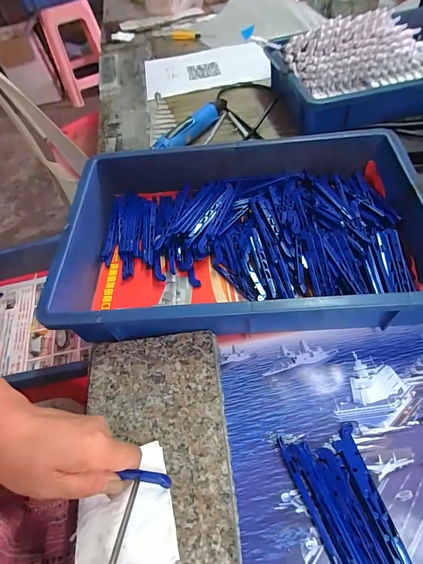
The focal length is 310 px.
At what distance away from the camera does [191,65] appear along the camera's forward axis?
0.85m

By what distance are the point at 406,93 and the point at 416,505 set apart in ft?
1.91

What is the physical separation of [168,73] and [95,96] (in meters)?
1.78

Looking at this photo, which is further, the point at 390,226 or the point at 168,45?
the point at 168,45

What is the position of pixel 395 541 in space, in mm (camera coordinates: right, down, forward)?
(148, 209, 225)

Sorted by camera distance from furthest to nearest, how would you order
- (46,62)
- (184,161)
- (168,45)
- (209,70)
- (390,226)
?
1. (46,62)
2. (168,45)
3. (209,70)
4. (184,161)
5. (390,226)

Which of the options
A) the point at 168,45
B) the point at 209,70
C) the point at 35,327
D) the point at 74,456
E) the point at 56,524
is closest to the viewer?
the point at 74,456

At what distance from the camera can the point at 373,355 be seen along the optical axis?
0.33 metres

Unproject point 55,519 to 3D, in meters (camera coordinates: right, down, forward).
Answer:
(-0.171, 0.262, 0.319)

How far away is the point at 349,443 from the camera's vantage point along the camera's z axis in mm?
276

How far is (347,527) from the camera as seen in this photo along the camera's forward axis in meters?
0.23

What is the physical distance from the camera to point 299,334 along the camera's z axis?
1.168 ft

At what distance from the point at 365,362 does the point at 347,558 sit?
0.18 m

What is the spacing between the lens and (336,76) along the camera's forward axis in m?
0.63

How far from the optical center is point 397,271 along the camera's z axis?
1.225 ft

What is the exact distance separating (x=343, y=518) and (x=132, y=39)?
1.21 meters

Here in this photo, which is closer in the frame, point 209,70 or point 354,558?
point 354,558

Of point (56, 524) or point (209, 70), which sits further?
point (209, 70)

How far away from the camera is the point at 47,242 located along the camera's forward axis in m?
0.63

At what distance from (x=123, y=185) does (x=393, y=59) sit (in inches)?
21.74

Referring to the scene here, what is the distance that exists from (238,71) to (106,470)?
0.86m

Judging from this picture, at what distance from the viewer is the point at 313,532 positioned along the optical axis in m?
0.24

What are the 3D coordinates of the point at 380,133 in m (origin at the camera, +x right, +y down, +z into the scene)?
(0.233, -0.200, 0.453)
